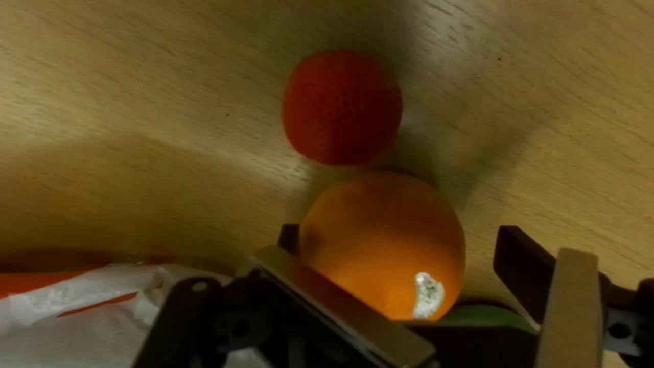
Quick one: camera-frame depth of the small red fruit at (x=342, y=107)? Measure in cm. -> 12.4cm
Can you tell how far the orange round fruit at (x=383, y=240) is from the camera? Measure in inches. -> 5.6in
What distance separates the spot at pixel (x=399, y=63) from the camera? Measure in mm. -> 155mm
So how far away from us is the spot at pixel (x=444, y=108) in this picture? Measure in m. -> 0.165m
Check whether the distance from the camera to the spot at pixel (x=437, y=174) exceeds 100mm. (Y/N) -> Y
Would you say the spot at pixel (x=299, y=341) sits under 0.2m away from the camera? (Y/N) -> Y
